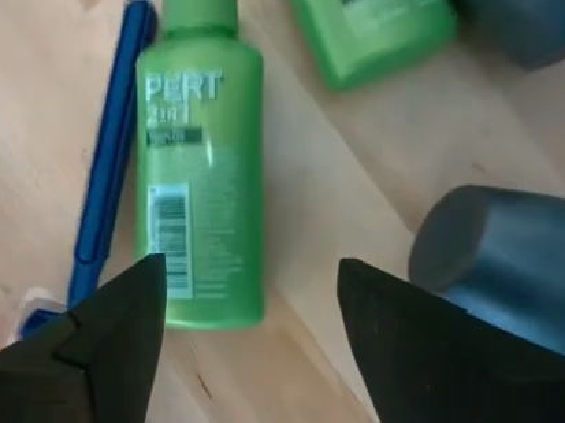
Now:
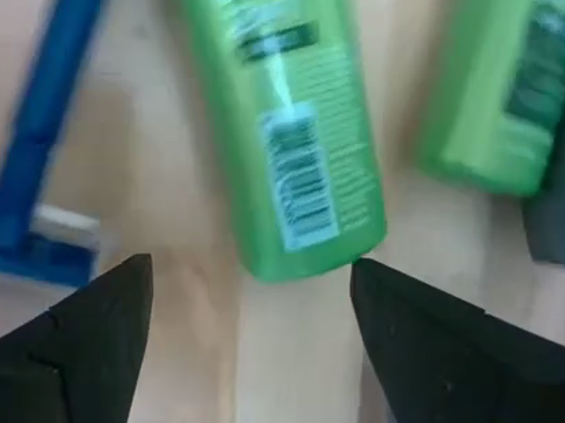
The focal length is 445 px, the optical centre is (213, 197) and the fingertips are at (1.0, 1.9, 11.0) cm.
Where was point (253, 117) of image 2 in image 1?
[147, 188]
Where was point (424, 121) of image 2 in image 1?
[313, 54]
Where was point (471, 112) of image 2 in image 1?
[327, 25]
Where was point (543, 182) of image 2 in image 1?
[457, 6]
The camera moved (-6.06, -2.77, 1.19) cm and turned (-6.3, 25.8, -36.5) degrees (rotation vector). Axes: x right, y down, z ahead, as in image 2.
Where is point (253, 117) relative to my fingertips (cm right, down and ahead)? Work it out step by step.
Match in image 1: (147, 188)
Lens distortion: small
With the camera's turn undone = (147, 188) rotated by (6.3, -25.8, 36.5) degrees = (-35, 19)
Parallax in x = -35 − 253 = -288 px
Pixels from centre = -35 − 213 = -248 px
Depth = (focal length × move right − pixels from centre × move ahead) ÷ parallax = (445 × (-6.06) − (-248) × 1.19) ÷ (-288) = (-2696.7 − (-295.12)) ÷ (-288) = -2401.58 ÷ (-288) = 8.3 cm
Right of the camera = (x − centre x) × depth ÷ focal length = (253 − 213) × 8.3 ÷ 445 = 0.7 cm
Down from the camera = (y − centre y) × depth ÷ focal length = (117 − 197) × 8.3 ÷ 445 = -1.5 cm
From the fingertips = (right, down, depth) − fingertips = (0.7, -1.5, 8.3) − (1.0, 1.9, 11.0) = (-0.3, -3.4, -2.7) cm
Would closing now pinch that exact spot? no
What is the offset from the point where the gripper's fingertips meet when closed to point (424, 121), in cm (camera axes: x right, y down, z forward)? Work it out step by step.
Match in image 1: (313, 54)
Lens distortion: small
With the camera's turn undone = (313, 54) rotated by (6.3, -25.8, 36.5) degrees = (204, 34)
Parallax in x = 204 − 424 = -220 px
Pixels from centre = 204 − 213 = -9 px
Depth = (focal length × move right − pixels from centre × move ahead) ÷ parallax = (445 × (-6.06) − (-9) × 1.19) ÷ (-220) = (-2696.7 − (-10.71)) ÷ (-220) = -2685.99 ÷ (-220) = 12.2 cm
Right of the camera = (x − centre x) × depth ÷ focal length = (424 − 213) × 12.2 ÷ 445 = 5.8 cm
Down from the camera = (y − centre y) × depth ÷ focal length = (121 − 197) × 12.2 ÷ 445 = -2.1 cm
From the fingertips = (right, down, depth) − fingertips = (5.8, -2.1, 12.2) − (1.0, 1.9, 11.0) = (4.8, -4.0, 1.2) cm
Would closing now pinch that exact spot? no
